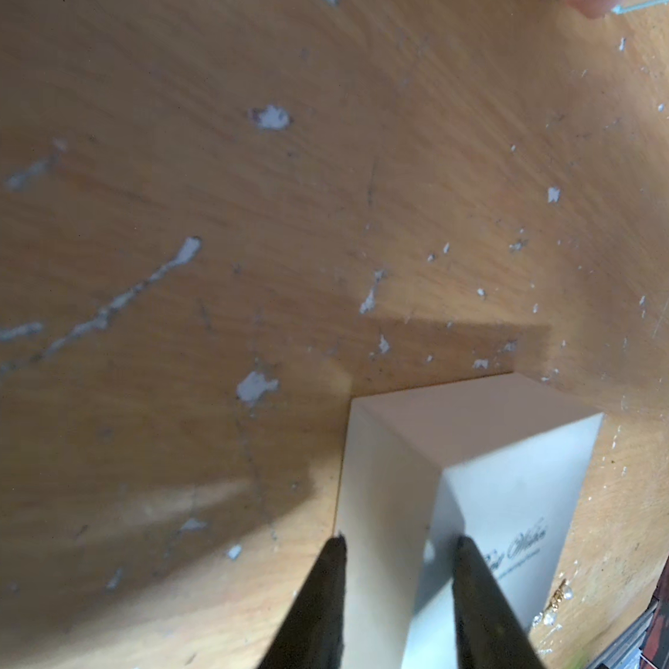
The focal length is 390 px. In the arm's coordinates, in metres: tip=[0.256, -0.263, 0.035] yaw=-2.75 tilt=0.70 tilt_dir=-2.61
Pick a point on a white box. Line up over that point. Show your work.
White box: at (468, 458)
Going straight down, the gripper lands at: (385, 552)
Offset right in the picture ≈ 0.015 m
Offset up in the picture ≈ 0.025 m
Picture right, in the arm's axes = (cos(yaw), sin(yaw)) = (cos(-2.75), sin(-2.75)) = (-0.924, -0.382)
Picture up, in the arm's axes = (-sin(yaw), cos(yaw)) = (0.382, -0.924)
Move = offset right * picture right + offset up * picture up = 0.015 * (-0.924, -0.382) + 0.025 * (0.382, -0.924) = (-0.004, -0.029) m
Target = tip + move = (0.256, -0.263) + (-0.004, -0.029) = (0.252, -0.292) m
Length of the move = sqrt((-0.004)^2 + (-0.029)^2) = 0.029 m
Already lined up (within 0.02 m)? 0.029 >= 0.02, so no
